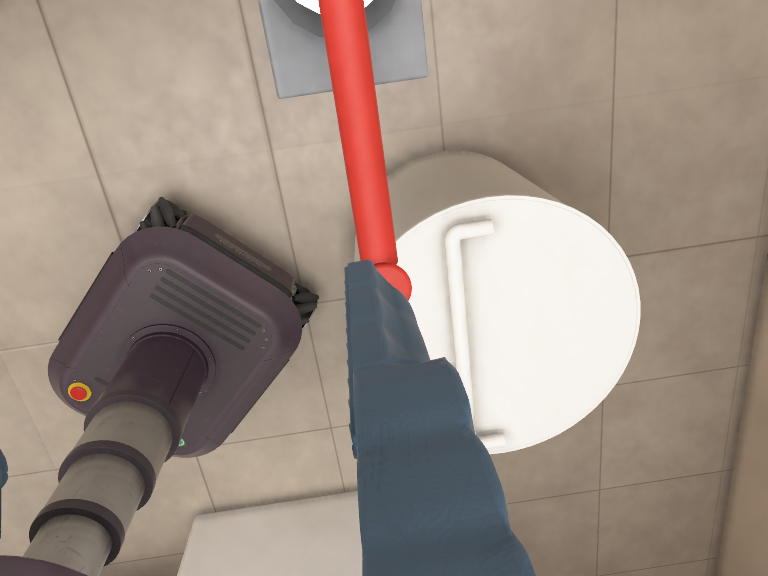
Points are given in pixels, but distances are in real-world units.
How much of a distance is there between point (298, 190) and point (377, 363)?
1185 mm

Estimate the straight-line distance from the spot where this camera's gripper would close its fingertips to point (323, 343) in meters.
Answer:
1.254

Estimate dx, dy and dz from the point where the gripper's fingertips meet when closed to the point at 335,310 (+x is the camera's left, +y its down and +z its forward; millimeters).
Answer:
(110, 48, 1203)

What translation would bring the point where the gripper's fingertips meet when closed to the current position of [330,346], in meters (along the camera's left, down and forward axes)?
(0.127, 0.142, 1.244)

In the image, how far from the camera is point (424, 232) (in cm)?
84.4

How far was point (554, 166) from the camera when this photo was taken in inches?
50.53

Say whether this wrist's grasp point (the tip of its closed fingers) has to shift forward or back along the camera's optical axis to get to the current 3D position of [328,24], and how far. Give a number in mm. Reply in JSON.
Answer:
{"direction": "forward", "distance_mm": 54}

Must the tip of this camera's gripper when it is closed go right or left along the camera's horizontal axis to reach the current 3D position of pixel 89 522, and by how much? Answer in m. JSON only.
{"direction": "left", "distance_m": 0.389}

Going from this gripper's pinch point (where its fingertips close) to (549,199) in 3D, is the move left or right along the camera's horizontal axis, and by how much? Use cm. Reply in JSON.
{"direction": "right", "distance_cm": 25.8}

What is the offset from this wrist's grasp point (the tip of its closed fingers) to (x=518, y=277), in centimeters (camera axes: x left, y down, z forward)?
(-22.3, -2.5, 69.1)

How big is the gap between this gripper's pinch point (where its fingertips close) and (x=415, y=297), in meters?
0.696

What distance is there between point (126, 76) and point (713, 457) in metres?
1.861

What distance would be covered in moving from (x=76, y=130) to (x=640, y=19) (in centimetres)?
120.6

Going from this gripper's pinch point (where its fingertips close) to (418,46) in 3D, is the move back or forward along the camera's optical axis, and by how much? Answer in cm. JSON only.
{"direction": "forward", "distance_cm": 12.9}

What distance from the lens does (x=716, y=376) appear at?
61.31 inches

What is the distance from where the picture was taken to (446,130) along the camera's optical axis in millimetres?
1234

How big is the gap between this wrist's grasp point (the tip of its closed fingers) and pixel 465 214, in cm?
66.7

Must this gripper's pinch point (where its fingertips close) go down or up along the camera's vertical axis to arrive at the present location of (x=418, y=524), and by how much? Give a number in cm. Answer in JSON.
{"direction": "down", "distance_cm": 2.5}

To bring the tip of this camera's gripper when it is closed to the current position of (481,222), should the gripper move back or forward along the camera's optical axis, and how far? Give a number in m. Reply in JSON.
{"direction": "forward", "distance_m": 0.630}

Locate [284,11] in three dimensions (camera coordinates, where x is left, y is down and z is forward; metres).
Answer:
(0.054, -0.150, 0.303)
